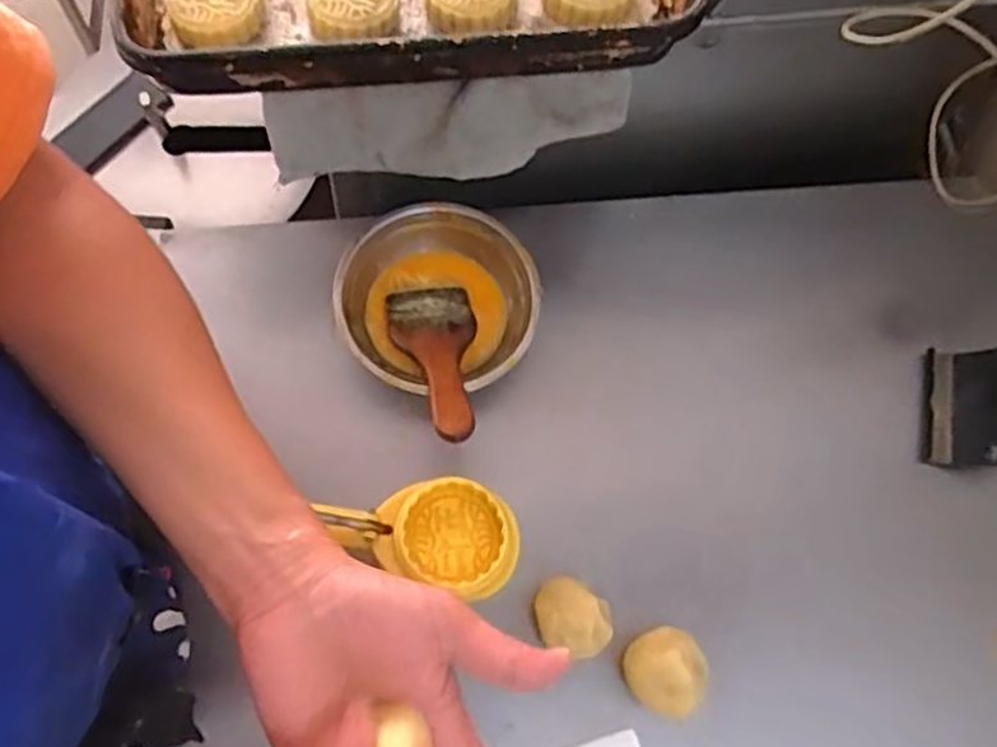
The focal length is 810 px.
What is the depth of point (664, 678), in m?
0.555
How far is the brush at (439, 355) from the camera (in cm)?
64.8
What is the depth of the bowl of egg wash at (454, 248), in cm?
68.9
